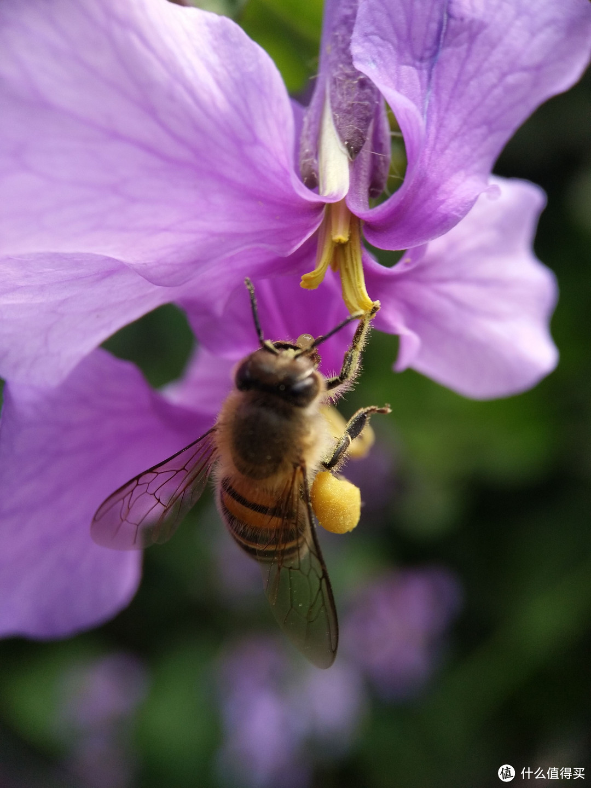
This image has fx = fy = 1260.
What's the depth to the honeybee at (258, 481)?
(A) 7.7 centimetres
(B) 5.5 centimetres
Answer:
(B) 5.5 centimetres
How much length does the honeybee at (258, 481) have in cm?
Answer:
1.2 centimetres.
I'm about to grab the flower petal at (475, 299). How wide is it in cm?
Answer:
1.0 centimetres.
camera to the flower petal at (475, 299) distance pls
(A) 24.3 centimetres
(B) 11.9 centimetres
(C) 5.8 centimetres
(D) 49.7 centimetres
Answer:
(C) 5.8 centimetres
